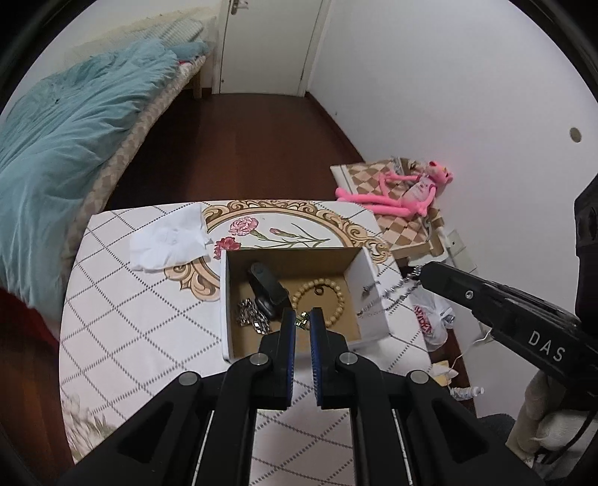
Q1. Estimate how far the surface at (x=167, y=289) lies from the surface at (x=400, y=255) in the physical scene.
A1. Looks like 68cm.

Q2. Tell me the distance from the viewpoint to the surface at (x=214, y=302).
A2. I'd say 28cm.

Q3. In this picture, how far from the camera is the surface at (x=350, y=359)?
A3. Close to 8cm.

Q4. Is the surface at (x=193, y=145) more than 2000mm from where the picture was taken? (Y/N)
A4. N

